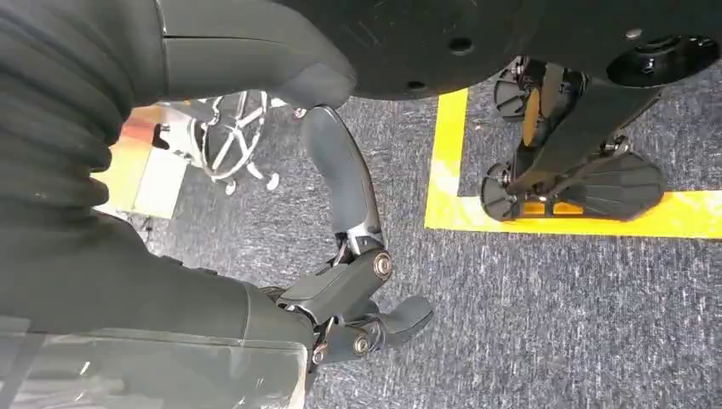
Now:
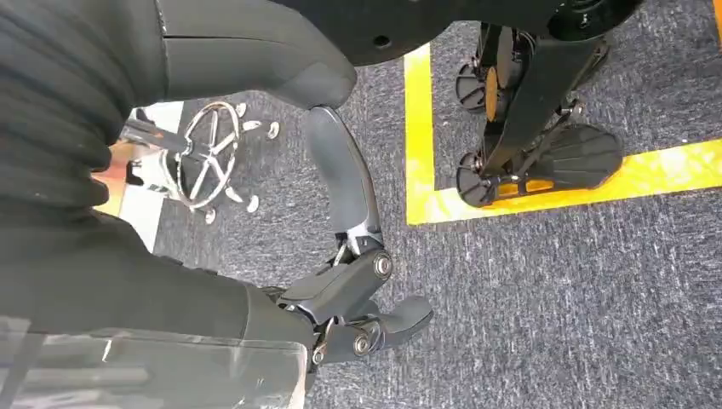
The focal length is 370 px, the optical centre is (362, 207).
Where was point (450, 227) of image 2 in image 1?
[468, 237]
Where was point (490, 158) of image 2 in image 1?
[520, 177]
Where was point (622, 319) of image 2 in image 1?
[635, 362]
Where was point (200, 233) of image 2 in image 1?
[219, 202]
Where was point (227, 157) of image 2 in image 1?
[253, 131]
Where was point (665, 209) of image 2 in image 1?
[702, 255]
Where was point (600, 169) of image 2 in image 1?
[637, 202]
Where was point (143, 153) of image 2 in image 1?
[172, 118]
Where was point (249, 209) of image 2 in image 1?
[269, 186]
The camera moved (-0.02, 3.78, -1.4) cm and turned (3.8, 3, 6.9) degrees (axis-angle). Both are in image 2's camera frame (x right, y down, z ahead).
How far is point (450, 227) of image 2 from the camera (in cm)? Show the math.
Match in image 1: (468, 237)
Lens distortion: small
Corrected for the turn = (468, 237) rotated by (-3.8, -3, -6.9) degrees = (452, 249)
Disparity in y = 249 - 227 = 22 px
Pixels from centre = 249 - 207 = 42 px
Depth = (focal length * move down - pixels from centre * move ahead) / disparity = (370 * 3.78 - 42 * (-1.4)) / 22 = (1398.6 - (-58.8)) / 22 = 1457.4 / 22 = 66.2 cm
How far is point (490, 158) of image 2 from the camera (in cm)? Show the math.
Match in image 1: (520, 177)
Lens distortion: small
Corrected for the turn = (520, 177) rotated by (-3.8, -3, -6.9) degrees = (494, 185)
Disparity in y = 185 - 158 = 27 px
Pixels from centre = 185 - 207 = -22 px
Depth = (focal length * move down - pixels from centre * move ahead) / disparity = (370 * 3.78 - (-22) * (-1.4)) / 27 = (1398.6 - 30.8) / 27 = 1367.8 / 27 = 50.7 cm
